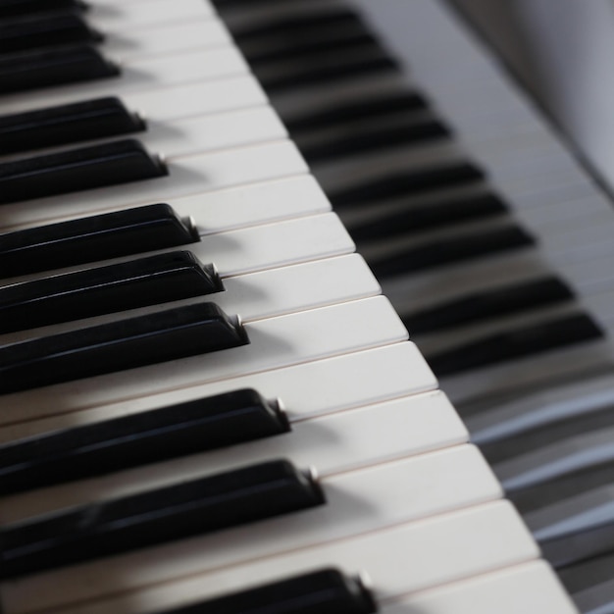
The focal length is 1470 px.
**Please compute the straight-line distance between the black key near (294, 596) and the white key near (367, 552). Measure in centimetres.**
Looks like 2.4 cm.

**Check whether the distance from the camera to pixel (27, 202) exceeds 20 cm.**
yes

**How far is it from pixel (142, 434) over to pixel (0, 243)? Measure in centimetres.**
Approximately 8.9 cm.

